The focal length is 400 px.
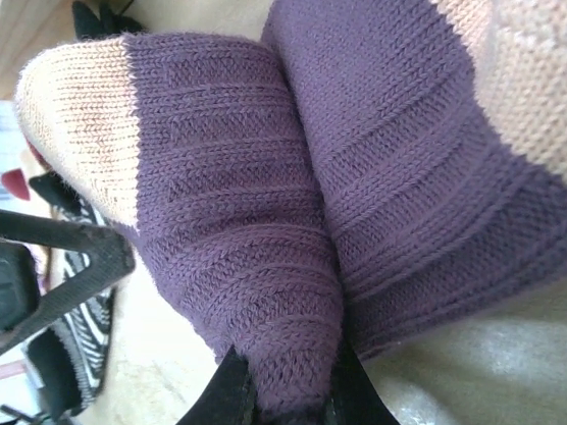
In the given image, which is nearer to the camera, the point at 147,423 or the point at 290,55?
the point at 290,55

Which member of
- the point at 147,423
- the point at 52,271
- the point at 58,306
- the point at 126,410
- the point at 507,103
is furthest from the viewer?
the point at 52,271

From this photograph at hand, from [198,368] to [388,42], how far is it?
0.501ft

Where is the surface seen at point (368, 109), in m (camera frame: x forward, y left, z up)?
(0.078, -0.017, 0.020)

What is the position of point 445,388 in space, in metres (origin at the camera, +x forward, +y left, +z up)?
(0.086, -0.035, -0.038)

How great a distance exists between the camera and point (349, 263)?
3.31 inches

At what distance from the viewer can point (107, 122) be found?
83mm

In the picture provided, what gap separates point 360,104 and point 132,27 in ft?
0.46

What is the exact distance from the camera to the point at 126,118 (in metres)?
0.08

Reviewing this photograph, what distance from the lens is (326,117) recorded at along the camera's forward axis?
0.280ft

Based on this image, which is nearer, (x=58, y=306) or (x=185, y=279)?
(x=185, y=279)

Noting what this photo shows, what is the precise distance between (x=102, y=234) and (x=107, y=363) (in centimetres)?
19.0

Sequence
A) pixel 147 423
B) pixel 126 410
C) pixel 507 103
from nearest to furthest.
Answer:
pixel 507 103
pixel 147 423
pixel 126 410

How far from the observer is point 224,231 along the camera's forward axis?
80mm

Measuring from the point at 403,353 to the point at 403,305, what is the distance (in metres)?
0.02

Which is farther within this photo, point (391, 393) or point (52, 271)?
point (52, 271)

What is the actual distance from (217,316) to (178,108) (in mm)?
43

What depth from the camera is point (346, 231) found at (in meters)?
0.08

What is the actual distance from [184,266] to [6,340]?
1.70 inches

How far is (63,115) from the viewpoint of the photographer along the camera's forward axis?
0.08m

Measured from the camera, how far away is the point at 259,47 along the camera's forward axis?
0.302 feet

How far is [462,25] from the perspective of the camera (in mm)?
65

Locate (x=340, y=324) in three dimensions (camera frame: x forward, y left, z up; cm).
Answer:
(7.8, -1.1, -2.2)
